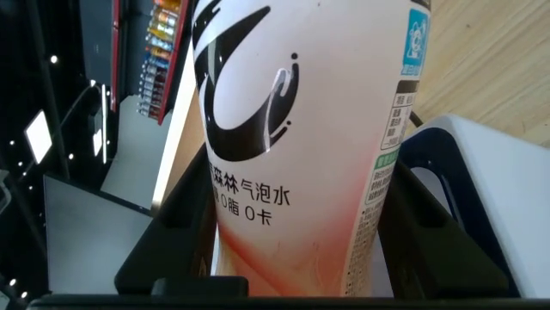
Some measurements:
The range from the camera to the point at column 145, row 89 is 220.0 centimetres.
The estimated distance from the point at column 191, row 129 to the point at column 459, row 93 is 41.1 centimetres.
Along the camera's viewing axis, the point at column 76, row 206 is 59.7 centimetres out.
Out of the point at column 113, row 242 and the point at column 128, row 49, closest to the camera is the point at column 113, row 242.
The depth of the point at column 459, row 93 is 19.0 centimetres.
Depth-wise, the point at column 191, row 129 exceeds the point at column 495, row 34 by 32.1 centimetres.
Measured in 3D, the distance from the point at column 128, row 49 to the point at column 495, row 34 is 232.9 centimetres.
